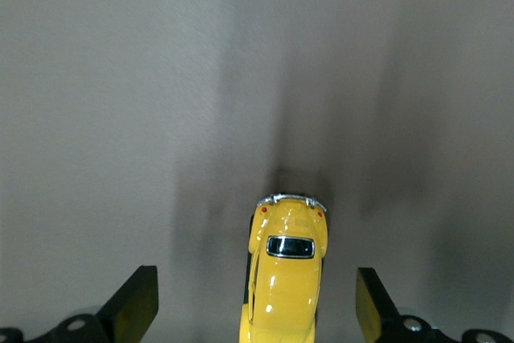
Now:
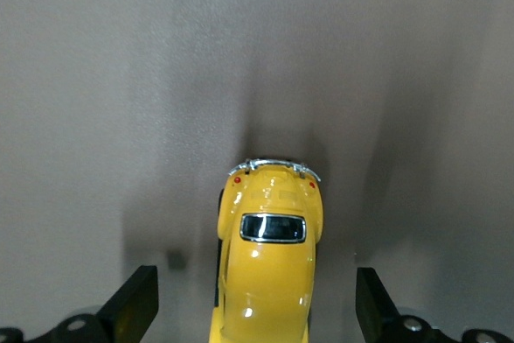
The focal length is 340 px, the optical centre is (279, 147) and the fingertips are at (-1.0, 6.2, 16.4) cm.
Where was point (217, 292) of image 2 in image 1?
[247, 292]
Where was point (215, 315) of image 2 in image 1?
[244, 310]
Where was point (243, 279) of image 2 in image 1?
[267, 284]
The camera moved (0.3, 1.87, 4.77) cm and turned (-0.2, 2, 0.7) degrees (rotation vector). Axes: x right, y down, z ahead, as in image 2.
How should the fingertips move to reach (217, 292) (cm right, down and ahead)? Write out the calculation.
Same point in image 1: (247, 292)
Lens distortion: small
Without the rotation = (247, 292) rotated by (0.2, -2, -0.7) degrees = (237, 292)
Disparity in x = 237 − 217 = 20 px
Pixels from centre = 237 − 279 = -42 px
Depth = (focal length × move right − pixels from centre × move ahead) / disparity = (340 × 0.3 − (-42) × 4.77) / 20 = (102 − (-200.34)) / 20 = 302.34 / 20 = 15.1 cm
Right of the camera = (x − centre x) × depth / focal length = (217 − 279) × 15.1 / 340 = -2.8 cm
Down from the camera = (y − centre y) × depth / focal length = (292 − 147) × 15.1 / 340 = 6.4 cm
From the fingertips = (right, down, depth) − fingertips = (-2.8, 6.4, 15.1) − (-1.0, 6.2, 16.4) = (-1.8, 0.2, -1.3) cm
Would closing now pinch that exact spot? yes
